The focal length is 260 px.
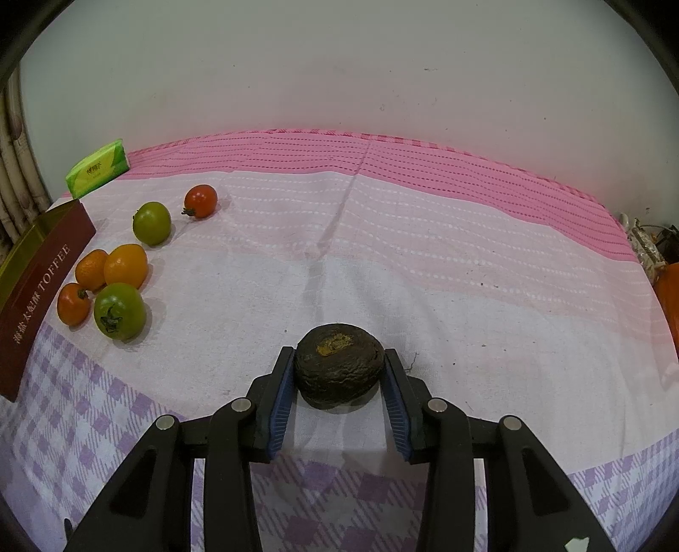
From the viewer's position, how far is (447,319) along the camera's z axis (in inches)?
5.61

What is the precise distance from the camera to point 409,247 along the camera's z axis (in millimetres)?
182

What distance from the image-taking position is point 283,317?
14.3cm

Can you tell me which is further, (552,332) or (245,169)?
(245,169)

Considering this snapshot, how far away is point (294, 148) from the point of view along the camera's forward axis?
30.6 cm

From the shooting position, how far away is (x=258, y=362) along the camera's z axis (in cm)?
12.4

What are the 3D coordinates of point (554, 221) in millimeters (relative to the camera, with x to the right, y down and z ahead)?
(261, -80, 228)

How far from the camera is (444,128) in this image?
313 millimetres

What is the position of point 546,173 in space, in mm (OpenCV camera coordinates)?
(352, -191, 305)

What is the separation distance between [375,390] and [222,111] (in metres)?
0.471

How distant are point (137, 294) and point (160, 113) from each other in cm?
47.1

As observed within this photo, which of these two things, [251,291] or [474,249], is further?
[474,249]

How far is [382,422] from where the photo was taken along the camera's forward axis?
0.348 feet

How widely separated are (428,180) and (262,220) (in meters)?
0.178

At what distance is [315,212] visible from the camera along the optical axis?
207 mm

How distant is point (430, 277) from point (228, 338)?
12.8cm

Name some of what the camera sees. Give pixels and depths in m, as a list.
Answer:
- dark fruit [338,372]: 0.098 m

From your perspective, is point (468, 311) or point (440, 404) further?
point (468, 311)
